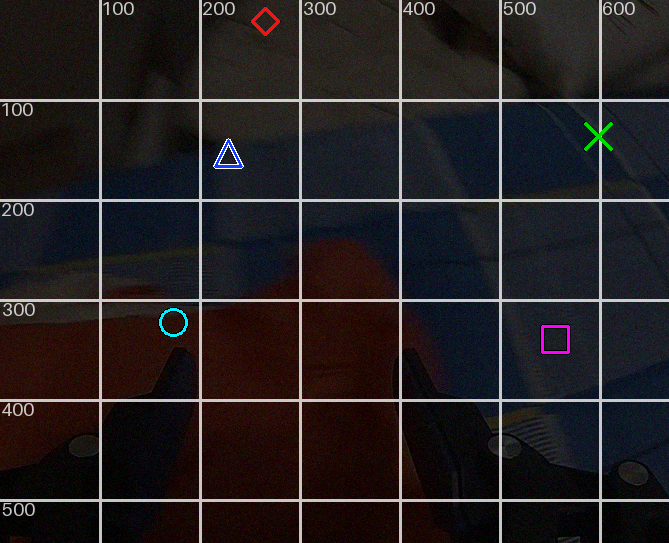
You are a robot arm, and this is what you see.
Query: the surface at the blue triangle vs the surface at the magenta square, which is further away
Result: Probably the surface at the blue triangle.
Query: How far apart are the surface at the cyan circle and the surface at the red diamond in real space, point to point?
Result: They're about 0.660 meters apart.
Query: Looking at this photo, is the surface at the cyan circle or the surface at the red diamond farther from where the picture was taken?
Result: The surface at the red diamond is more distant.
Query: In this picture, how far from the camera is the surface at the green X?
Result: About 0.383 meters.
